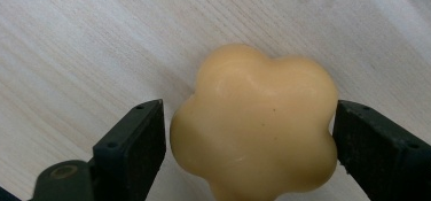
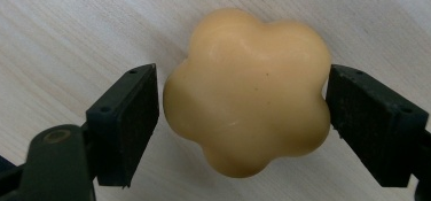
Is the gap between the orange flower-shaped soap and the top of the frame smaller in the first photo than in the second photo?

no

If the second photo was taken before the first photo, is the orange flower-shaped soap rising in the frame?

no

